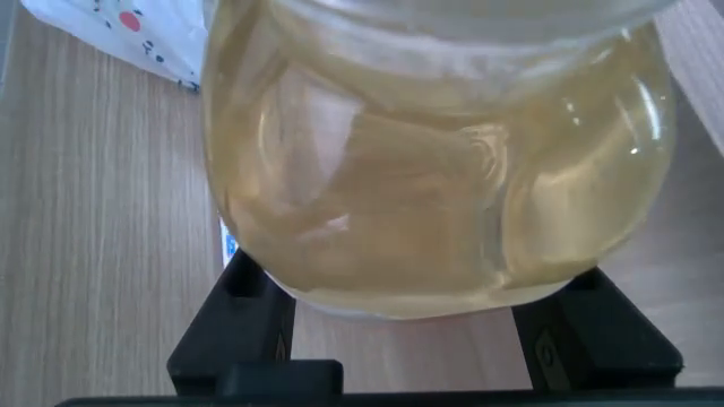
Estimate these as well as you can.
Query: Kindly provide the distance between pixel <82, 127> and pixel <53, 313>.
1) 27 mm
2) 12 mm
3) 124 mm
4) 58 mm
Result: 3)
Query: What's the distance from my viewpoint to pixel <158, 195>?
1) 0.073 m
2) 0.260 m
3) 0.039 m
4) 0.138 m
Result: 2)
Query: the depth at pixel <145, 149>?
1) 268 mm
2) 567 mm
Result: 1)
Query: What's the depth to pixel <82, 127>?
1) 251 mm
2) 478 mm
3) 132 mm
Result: 1)
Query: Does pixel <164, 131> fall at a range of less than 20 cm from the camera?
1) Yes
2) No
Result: 2)
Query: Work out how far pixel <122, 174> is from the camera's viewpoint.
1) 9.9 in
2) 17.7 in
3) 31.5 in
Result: 1)
